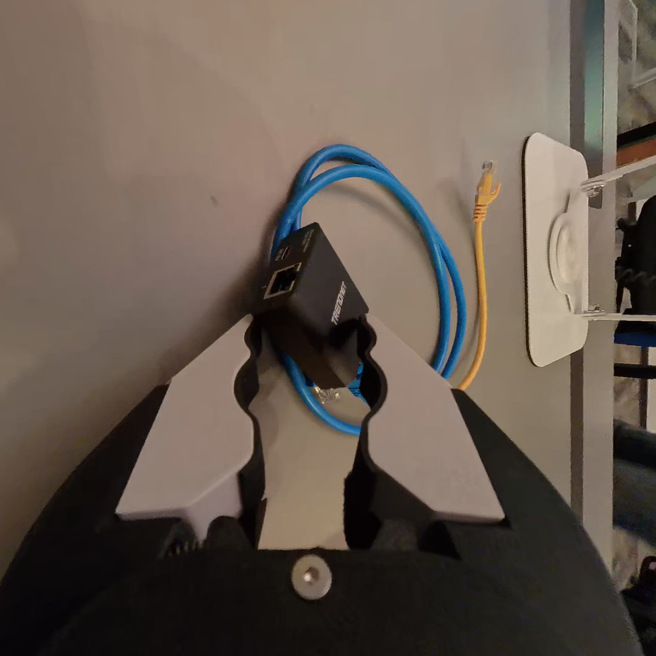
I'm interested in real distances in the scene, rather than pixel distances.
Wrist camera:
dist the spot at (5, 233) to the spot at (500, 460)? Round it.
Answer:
About 15cm.
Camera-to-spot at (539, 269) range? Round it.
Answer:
About 35cm.
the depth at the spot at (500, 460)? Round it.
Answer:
About 7cm.
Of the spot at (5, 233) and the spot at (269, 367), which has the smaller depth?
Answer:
The spot at (5, 233).
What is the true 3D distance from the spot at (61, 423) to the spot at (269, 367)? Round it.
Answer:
About 8cm.
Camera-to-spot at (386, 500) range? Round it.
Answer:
About 7cm.
